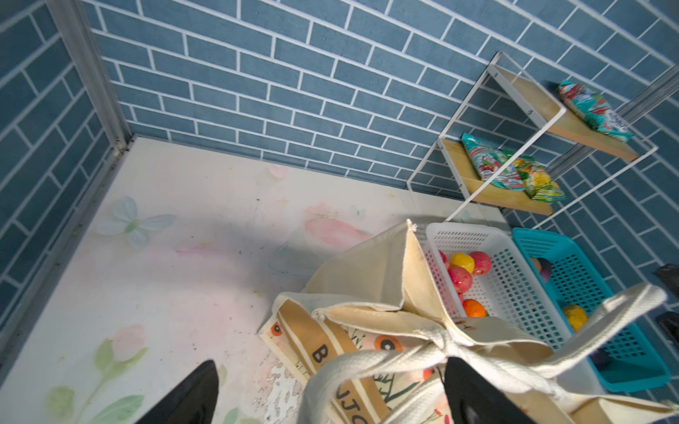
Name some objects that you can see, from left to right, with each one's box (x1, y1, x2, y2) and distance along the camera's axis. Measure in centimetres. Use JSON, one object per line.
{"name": "white plastic basket", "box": [423, 222, 603, 394], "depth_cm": 57.1}
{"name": "red apple", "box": [448, 266, 473, 293], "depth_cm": 53.1}
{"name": "yellow fruit", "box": [449, 253, 475, 273], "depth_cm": 56.7}
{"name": "snack bag", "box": [462, 133, 524, 190], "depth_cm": 60.0}
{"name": "orange fruit", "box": [463, 299, 487, 317], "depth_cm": 49.8}
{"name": "red apple", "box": [469, 251, 492, 275], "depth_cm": 58.3}
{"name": "snack bag", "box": [504, 151, 565, 203], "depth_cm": 62.9}
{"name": "snack bag", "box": [558, 80, 634, 142], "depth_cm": 49.1}
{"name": "yellow fruit", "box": [562, 304, 588, 332], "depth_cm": 61.5}

